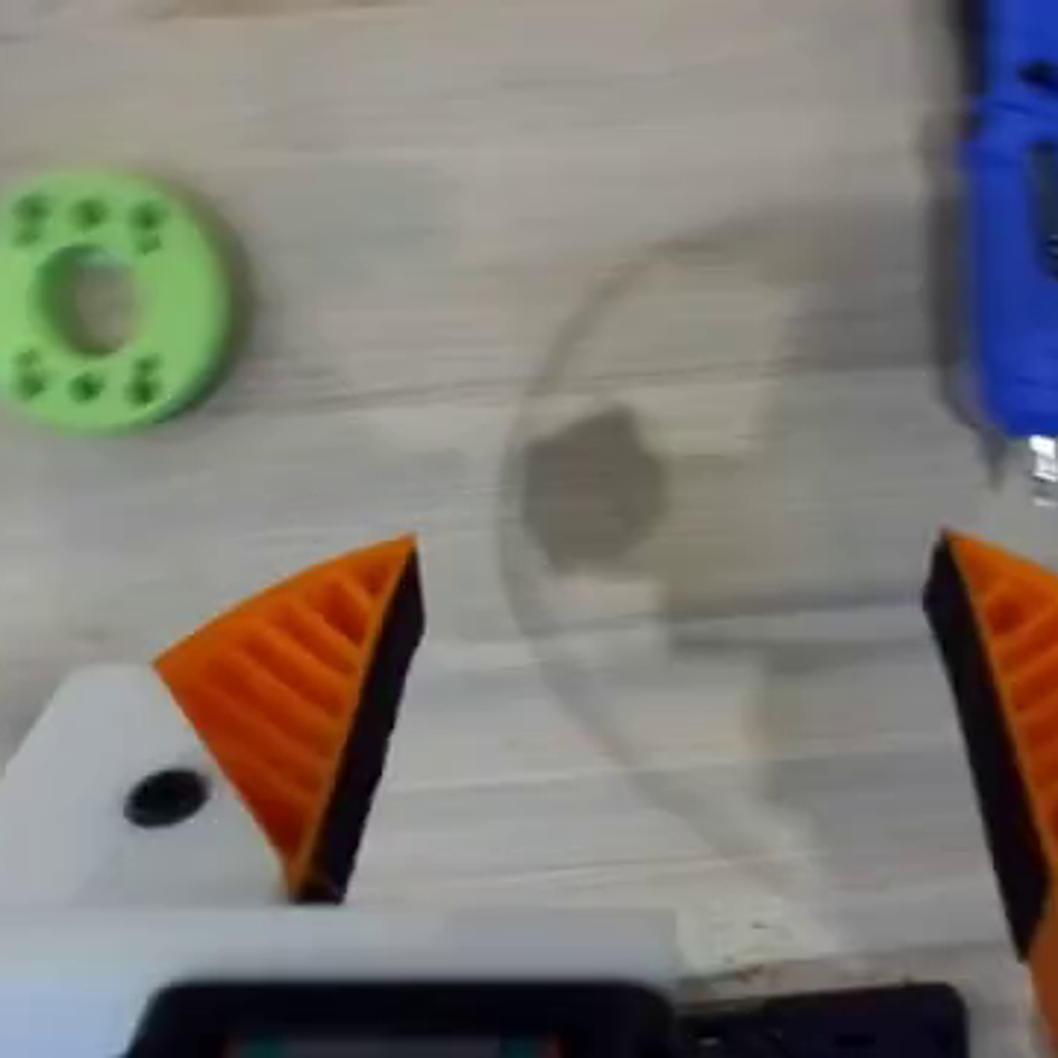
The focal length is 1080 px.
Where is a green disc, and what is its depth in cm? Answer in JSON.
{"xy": [89, 218], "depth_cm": 36.5}
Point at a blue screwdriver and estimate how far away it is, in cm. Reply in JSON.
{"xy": [1047, 136], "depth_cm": 33.6}
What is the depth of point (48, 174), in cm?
37.9
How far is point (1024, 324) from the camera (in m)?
0.34
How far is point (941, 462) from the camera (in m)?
0.39
